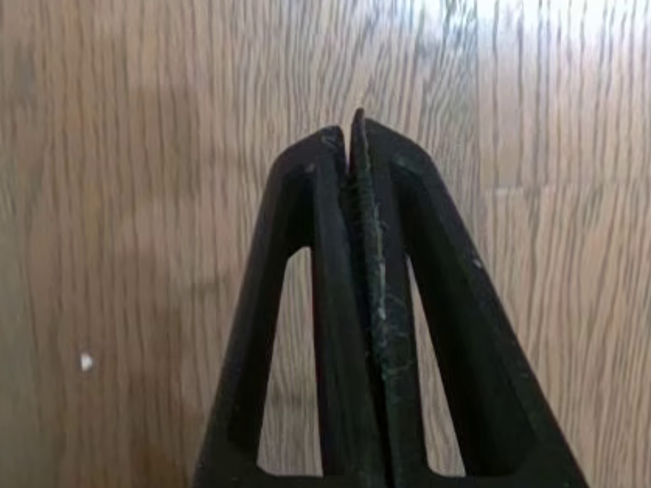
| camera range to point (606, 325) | 56.2 centimetres. |
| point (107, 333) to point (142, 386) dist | 3.6 centimetres. |
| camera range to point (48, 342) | 55.7 centimetres. |
